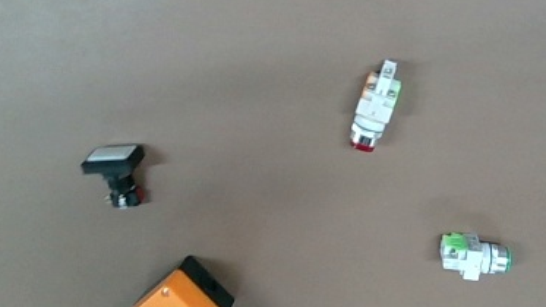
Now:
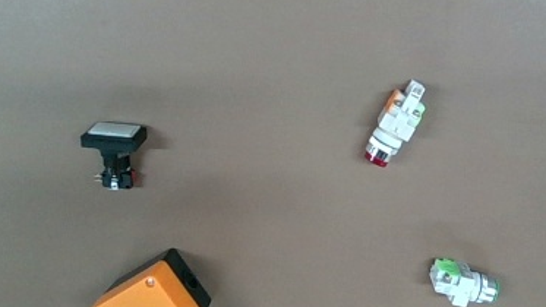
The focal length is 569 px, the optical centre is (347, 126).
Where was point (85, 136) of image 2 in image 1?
[85, 164]
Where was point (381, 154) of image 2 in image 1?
[364, 139]
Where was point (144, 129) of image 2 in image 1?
[140, 148]
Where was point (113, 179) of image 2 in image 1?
[121, 198]
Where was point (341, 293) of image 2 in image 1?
[356, 278]
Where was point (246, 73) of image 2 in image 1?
[223, 79]
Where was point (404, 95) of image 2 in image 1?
[377, 77]
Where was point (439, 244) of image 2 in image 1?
[444, 219]
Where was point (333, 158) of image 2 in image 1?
[322, 149]
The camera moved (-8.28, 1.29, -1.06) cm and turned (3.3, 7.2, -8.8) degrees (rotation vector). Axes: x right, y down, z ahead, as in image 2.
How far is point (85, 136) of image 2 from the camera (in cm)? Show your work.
In image 1: (85, 164)
Lens distortion: small
Corrected for the turn = (85, 164) rotated by (-3.3, -7.2, 8.8) degrees = (-14, 151)
Parallax in x = -14 - 85 = -99 px
Pixels from centre = -14 - 347 = -361 px
Depth = (focal length × move right - pixels from centre × move ahead) / parallax = (569 × (-8.28) - (-361) × (-1.06)) / (-99) = (-4711.32 - 382.66) / (-99) = -5093.98 / (-99) = 51.5 cm
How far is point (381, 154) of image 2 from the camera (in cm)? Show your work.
In image 1: (364, 139)
Lens distortion: small
Corrected for the turn = (364, 139) rotated by (-3.3, -7.2, 8.8) degrees = (288, 169)
Parallax in x = 288 - 381 = -93 px
Pixels from centre = 288 - 347 = -59 px
Depth = (focal length × move right - pixels from centre × move ahead) / parallax = (569 × (-8.28) - (-59) × (-1.06)) / (-93) = (-4711.32 - 62.54) / (-93) = -4773.86 / (-93) = 51.3 cm
